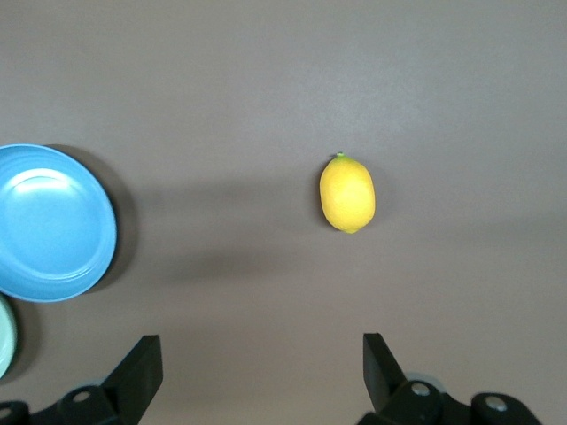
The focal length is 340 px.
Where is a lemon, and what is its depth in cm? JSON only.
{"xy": [345, 185], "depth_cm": 37.1}
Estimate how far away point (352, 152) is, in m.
0.416
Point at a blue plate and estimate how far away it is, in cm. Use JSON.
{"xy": [58, 221], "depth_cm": 43.2}
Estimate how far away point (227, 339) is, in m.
0.467
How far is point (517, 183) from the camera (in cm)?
41.9
